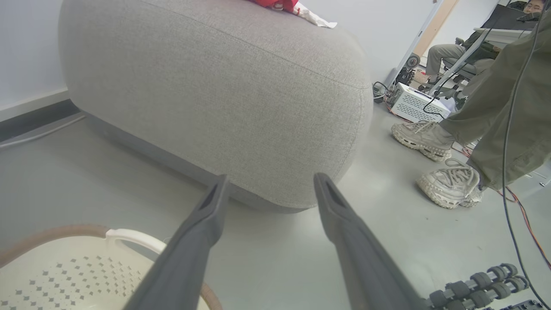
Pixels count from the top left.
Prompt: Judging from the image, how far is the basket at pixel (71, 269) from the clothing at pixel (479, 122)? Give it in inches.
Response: Roughly 46.3 inches in a straight line.

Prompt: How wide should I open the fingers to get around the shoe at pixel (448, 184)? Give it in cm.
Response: 16.7 centimeters, roughly.

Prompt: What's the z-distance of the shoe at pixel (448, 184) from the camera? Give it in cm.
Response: Roughly 68.8 centimeters.

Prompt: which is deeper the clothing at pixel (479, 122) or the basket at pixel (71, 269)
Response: The clothing, I'd say.

